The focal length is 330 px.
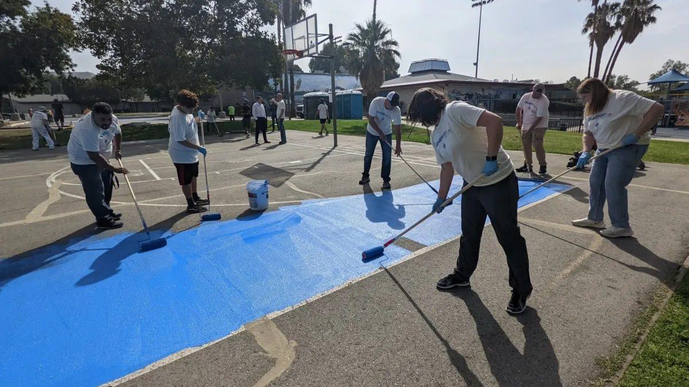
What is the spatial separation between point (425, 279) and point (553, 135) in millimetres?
16309

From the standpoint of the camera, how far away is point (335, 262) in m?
3.82

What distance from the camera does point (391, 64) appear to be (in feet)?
103

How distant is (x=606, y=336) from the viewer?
2.52 m

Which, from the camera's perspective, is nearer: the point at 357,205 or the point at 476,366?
the point at 476,366

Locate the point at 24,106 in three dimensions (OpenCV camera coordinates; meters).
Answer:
(-66.46, -18.03, 69.31)

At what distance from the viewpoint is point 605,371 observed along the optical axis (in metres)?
2.20

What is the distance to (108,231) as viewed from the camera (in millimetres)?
5016

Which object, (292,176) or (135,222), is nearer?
(135,222)

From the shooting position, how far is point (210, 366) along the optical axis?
2.32 meters

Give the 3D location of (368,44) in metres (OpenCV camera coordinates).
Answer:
(2.27, -13.89, 31.00)

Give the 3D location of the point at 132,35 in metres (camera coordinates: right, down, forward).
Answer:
(-12.31, -9.20, 19.34)

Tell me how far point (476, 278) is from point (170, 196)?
5977 mm

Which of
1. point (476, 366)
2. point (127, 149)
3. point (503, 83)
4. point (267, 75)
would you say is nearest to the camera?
point (476, 366)

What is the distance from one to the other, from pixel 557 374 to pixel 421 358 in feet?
2.84

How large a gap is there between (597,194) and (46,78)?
127 feet

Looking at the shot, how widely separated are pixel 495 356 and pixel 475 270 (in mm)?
1298

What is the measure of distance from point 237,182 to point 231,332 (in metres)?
5.65

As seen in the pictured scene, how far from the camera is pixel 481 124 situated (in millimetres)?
2555

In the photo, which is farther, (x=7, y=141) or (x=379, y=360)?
(x=7, y=141)

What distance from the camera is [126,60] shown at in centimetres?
2002

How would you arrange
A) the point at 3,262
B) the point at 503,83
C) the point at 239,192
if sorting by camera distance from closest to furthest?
the point at 3,262
the point at 239,192
the point at 503,83

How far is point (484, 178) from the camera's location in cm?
272
